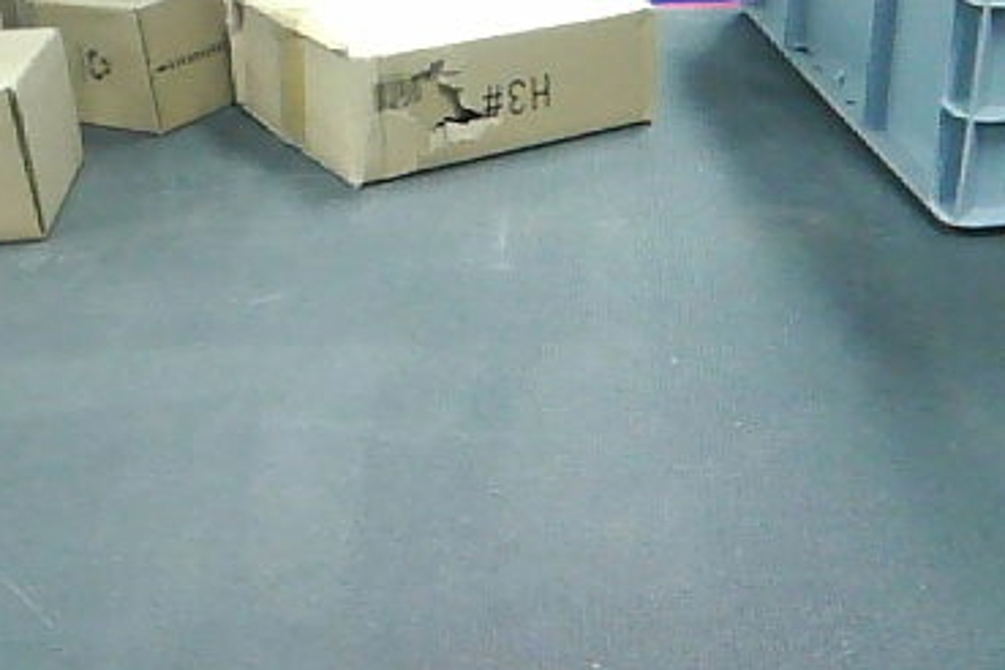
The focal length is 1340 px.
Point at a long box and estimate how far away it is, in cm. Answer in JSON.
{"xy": [388, 77], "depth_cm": 88.9}
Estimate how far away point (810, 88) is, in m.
1.049
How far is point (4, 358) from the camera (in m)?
0.715
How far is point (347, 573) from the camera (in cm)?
54.2
